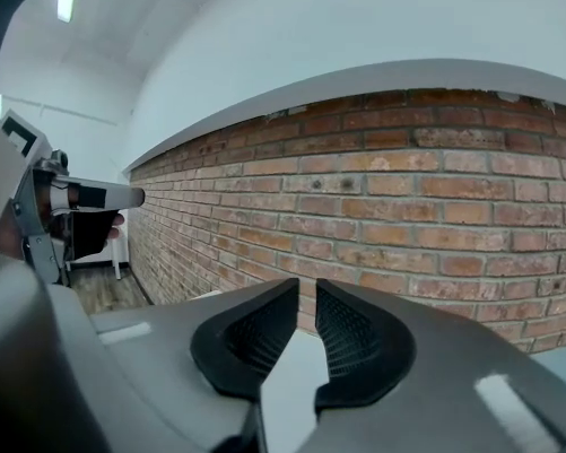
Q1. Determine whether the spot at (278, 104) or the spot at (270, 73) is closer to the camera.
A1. The spot at (270, 73)

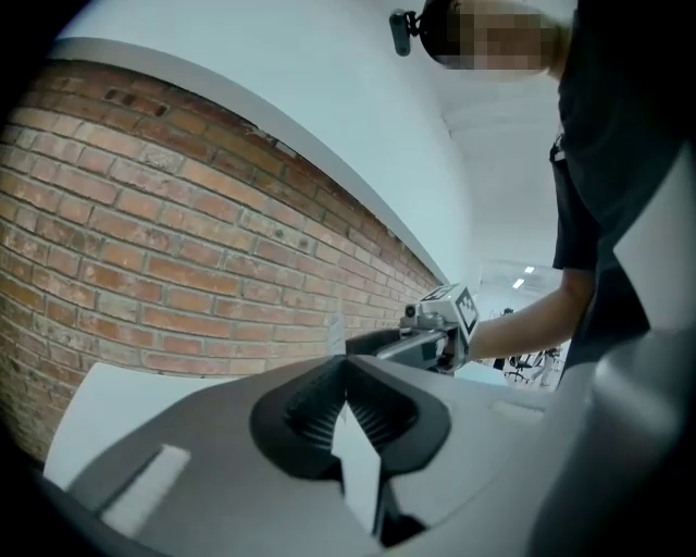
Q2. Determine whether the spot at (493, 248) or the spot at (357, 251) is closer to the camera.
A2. The spot at (357, 251)

